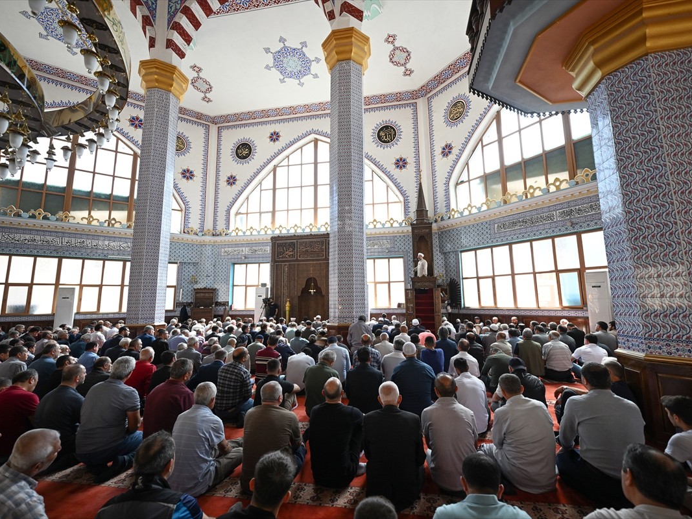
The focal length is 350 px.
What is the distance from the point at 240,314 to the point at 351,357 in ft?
22.3

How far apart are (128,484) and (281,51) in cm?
958

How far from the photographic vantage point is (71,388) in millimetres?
2385

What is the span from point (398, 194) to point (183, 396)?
344 inches

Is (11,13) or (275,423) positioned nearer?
(275,423)

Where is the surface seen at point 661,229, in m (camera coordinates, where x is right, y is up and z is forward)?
(2.28, 0.21, 2.46)

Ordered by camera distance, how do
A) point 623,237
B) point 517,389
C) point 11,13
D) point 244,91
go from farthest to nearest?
1. point 244,91
2. point 11,13
3. point 623,237
4. point 517,389

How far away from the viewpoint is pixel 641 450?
112 centimetres

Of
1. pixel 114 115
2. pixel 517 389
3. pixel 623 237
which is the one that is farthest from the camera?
pixel 114 115

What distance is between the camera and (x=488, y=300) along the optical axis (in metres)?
8.46

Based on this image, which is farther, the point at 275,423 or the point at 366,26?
the point at 366,26

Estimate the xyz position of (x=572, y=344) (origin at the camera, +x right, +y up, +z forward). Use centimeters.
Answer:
(300, -112, 452)

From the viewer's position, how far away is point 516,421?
6.06 feet

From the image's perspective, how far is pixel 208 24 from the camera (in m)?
8.01

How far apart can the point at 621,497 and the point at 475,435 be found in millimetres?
711

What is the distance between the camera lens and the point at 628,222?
2.60m

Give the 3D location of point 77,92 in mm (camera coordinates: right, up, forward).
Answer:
(-7063, 4401, 9442)

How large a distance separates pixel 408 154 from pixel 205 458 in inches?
378

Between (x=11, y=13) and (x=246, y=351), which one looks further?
(x=11, y=13)

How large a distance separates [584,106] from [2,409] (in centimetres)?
598

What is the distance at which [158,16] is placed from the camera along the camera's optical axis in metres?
6.45

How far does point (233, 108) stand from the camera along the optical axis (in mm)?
11395

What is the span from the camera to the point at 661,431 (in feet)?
7.55
